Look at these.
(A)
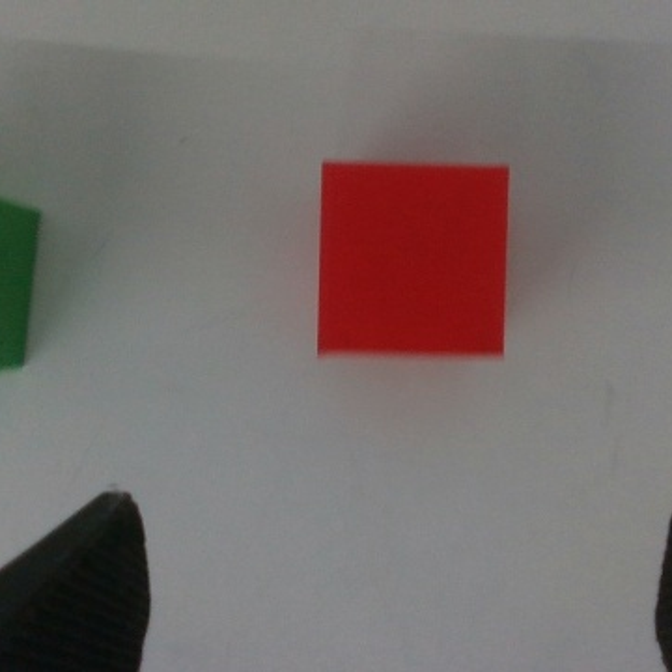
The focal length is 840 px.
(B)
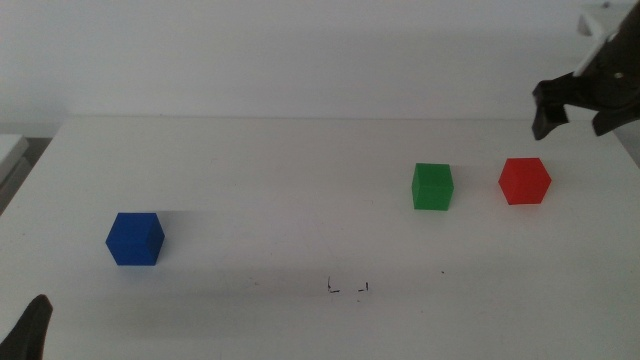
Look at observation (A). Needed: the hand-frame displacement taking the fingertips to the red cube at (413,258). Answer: 0.9 cm right, 1.6 cm up and 11.2 cm forward, relative to the hand.
